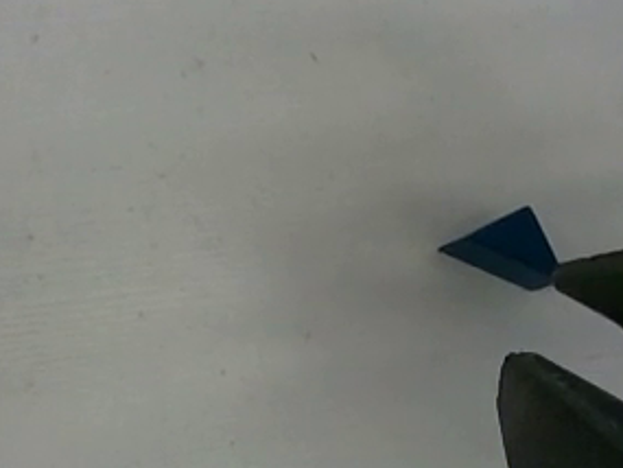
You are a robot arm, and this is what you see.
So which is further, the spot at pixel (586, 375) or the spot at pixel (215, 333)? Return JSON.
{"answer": "spot at pixel (586, 375)"}

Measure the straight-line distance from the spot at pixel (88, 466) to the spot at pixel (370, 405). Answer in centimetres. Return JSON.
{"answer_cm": 13.3}

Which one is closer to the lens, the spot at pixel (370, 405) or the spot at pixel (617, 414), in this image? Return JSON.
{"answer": "spot at pixel (617, 414)"}

